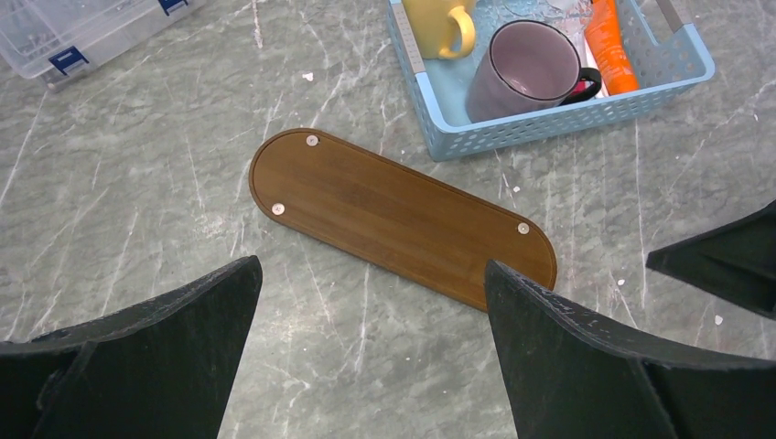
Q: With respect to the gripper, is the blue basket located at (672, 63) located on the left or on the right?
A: right
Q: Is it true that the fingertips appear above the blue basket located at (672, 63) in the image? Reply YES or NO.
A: NO
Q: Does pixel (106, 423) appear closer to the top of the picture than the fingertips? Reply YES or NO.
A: NO
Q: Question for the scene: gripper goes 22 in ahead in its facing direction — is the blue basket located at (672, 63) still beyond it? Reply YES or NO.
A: NO
